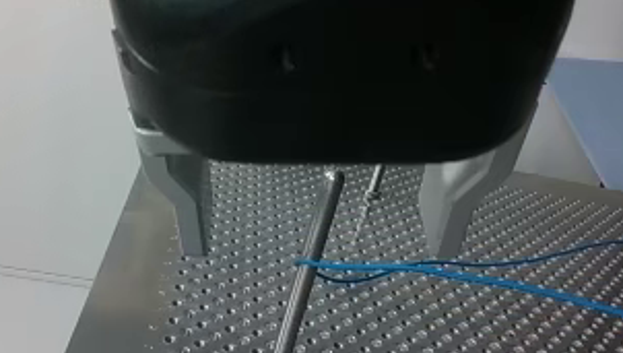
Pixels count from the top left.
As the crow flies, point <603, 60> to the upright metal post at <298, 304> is 1.24 metres.
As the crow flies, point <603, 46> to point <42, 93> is 1.17 metres.
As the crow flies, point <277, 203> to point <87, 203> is 0.88 metres.
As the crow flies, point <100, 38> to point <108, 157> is 0.26 metres.
